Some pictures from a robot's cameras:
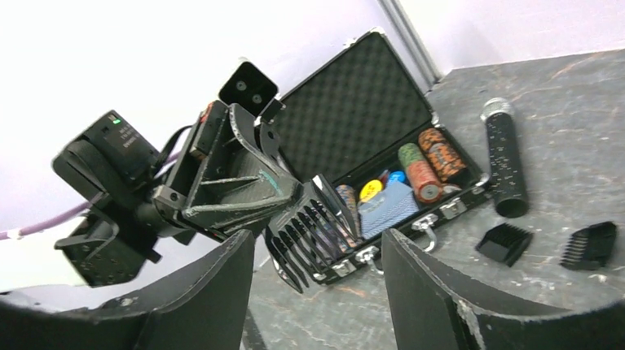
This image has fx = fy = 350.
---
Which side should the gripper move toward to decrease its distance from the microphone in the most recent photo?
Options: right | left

right

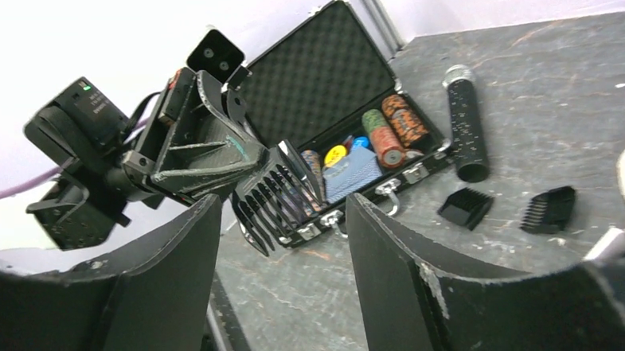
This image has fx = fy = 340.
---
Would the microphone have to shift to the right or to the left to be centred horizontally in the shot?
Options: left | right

left

